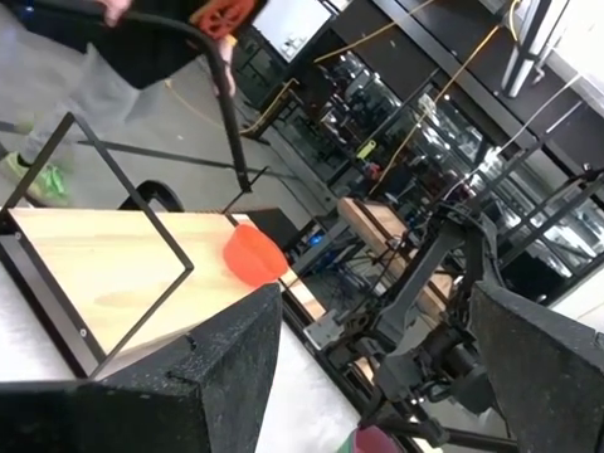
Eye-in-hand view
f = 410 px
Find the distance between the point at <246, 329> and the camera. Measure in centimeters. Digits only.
7.7
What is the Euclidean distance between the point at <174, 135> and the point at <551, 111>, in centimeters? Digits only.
342.5
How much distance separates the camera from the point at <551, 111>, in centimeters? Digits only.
359.2
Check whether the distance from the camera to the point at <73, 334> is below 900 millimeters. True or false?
true
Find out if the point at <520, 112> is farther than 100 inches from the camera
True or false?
true
